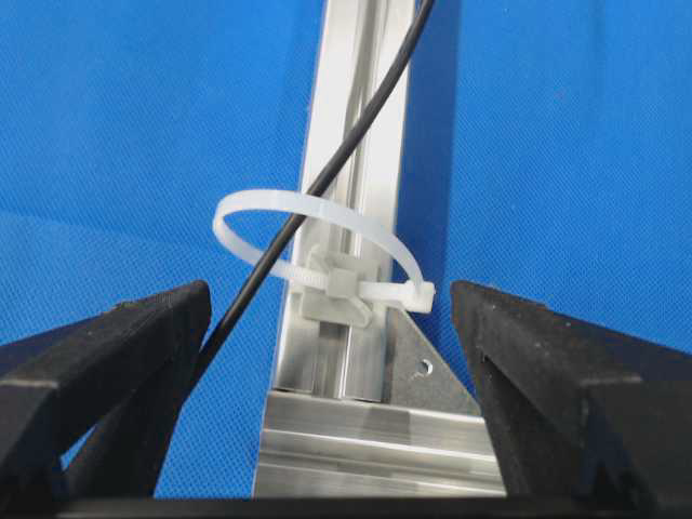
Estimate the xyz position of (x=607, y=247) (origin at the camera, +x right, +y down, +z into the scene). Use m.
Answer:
(0.094, -0.008, 0.249)

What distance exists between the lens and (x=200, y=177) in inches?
9.42

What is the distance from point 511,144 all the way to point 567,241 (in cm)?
4.2

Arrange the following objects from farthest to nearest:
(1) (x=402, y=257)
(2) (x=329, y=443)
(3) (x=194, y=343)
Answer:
(2) (x=329, y=443) > (1) (x=402, y=257) > (3) (x=194, y=343)

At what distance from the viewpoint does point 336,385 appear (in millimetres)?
193

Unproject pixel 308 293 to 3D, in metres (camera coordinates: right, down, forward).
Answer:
(-0.009, 0.007, 0.195)

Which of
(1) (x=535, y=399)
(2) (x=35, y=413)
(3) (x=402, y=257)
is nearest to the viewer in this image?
(2) (x=35, y=413)

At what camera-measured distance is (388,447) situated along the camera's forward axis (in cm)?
19.0

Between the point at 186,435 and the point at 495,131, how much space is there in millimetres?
153

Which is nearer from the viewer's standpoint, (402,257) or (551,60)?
(402,257)

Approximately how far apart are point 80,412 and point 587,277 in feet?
0.634

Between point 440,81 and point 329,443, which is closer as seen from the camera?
point 329,443

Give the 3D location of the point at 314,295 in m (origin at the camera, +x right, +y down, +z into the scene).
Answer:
(-0.008, 0.007, 0.195)

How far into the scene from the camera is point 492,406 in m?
0.135

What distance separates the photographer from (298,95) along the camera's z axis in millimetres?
254

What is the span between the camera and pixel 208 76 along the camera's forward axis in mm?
253

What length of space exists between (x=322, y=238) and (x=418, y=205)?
55mm

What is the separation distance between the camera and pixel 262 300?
0.226 metres

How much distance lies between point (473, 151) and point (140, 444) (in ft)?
0.572

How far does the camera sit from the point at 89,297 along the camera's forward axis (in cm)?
22.0

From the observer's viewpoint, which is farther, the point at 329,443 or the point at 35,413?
the point at 329,443

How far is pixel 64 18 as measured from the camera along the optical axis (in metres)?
0.254

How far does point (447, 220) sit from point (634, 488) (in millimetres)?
168
